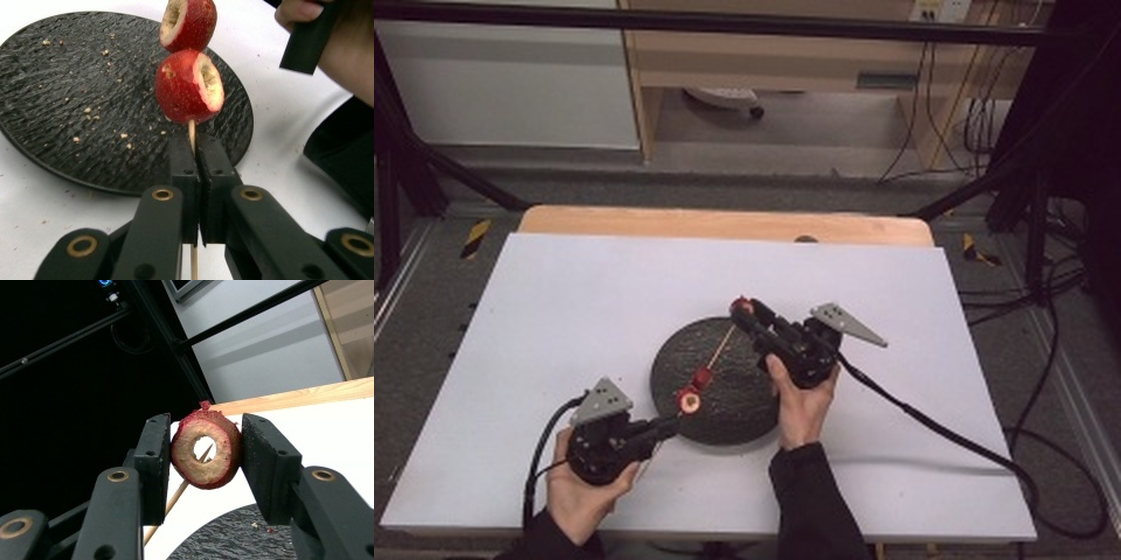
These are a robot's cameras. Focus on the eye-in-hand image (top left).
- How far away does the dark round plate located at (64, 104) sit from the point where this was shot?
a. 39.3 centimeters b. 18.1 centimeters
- b
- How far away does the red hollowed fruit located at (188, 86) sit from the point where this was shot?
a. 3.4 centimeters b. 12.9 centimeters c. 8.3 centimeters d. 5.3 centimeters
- c
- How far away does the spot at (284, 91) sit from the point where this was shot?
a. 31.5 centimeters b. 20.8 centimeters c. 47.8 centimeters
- a
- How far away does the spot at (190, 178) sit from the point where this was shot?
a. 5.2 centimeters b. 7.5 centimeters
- b
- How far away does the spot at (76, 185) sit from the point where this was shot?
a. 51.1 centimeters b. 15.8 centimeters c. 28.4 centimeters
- b
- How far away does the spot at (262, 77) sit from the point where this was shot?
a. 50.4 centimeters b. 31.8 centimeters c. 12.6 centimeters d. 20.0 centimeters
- b
